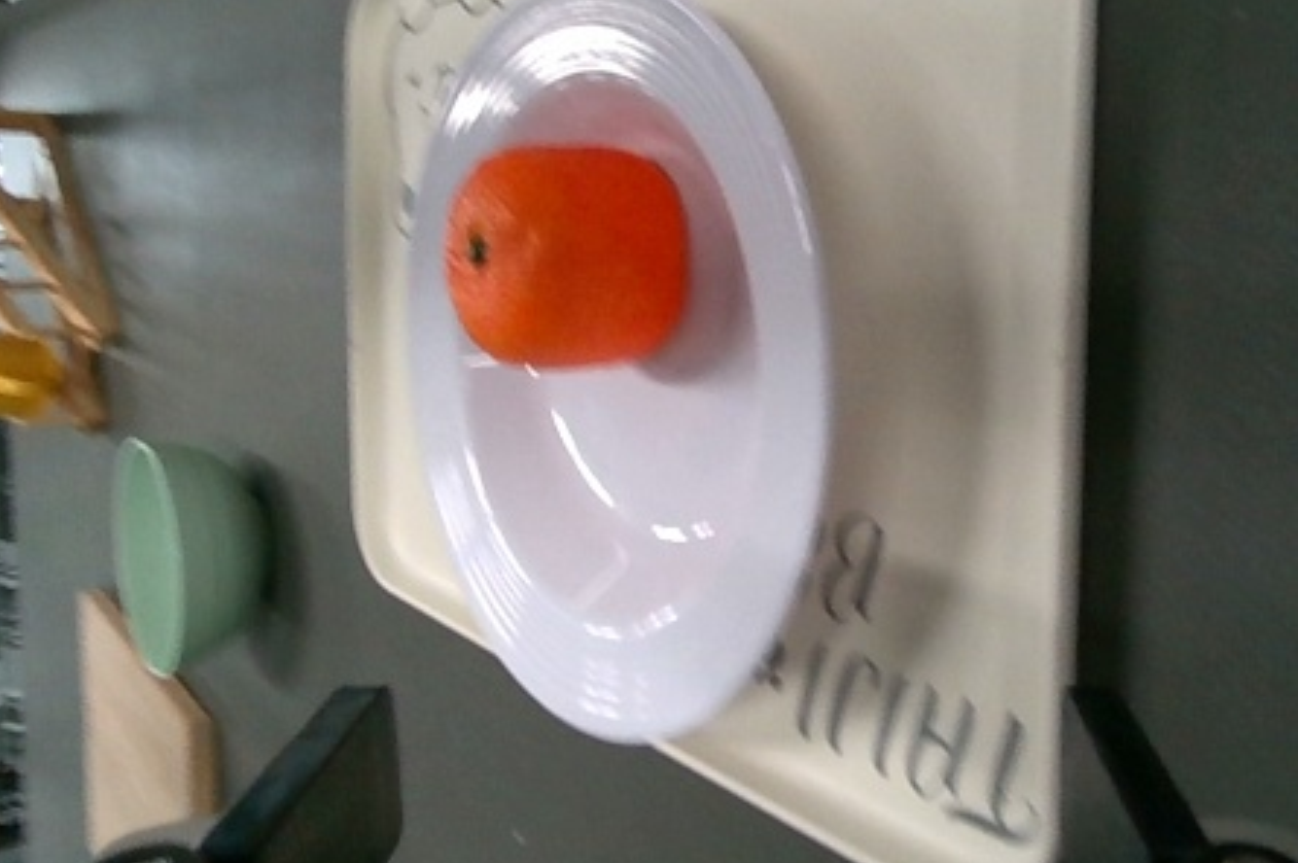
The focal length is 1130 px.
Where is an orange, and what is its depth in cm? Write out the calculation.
Position in the image: (570, 234)
Opposite edges: (447, 256), (686, 256)
Apparent span = 686 − 447 = 239 px
True span ≈ 6.8 cm
Depth = focal length × true span ÷ apparent span = 1130 × 6.8 ÷ 239 = 32.2 cm
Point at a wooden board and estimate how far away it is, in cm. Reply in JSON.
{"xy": [153, 774], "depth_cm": 82.3}
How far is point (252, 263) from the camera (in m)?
0.65
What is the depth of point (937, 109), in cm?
27.1
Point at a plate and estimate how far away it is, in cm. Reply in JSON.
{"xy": [628, 511], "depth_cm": 37.8}
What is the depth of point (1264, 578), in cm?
21.9
